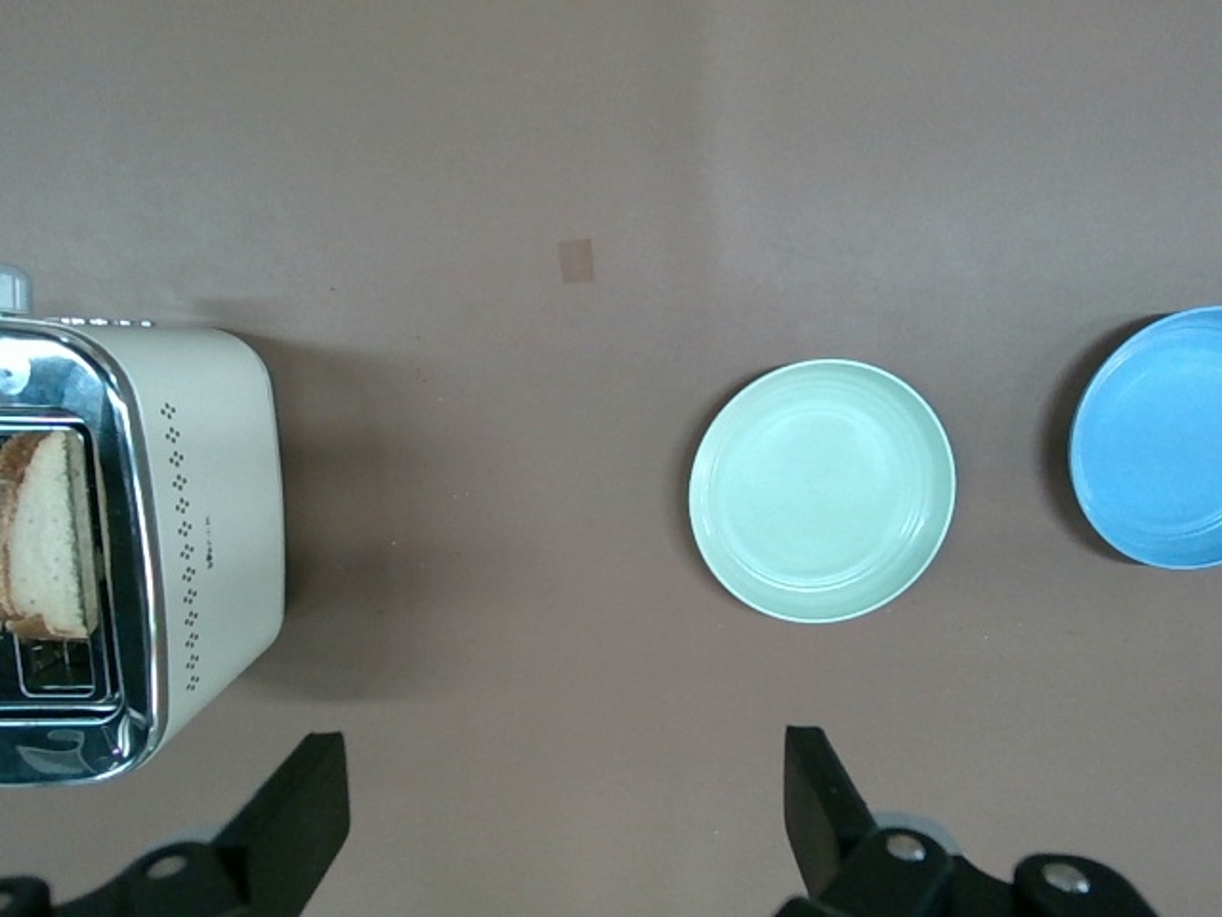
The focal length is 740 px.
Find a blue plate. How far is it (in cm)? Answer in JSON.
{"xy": [1159, 446], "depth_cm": 56.0}
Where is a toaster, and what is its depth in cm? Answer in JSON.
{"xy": [201, 518], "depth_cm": 42.3}
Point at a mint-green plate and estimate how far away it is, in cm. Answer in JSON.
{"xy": [821, 490], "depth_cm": 55.7}
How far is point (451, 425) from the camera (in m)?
0.550
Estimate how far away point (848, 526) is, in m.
0.562
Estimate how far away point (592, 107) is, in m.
0.515
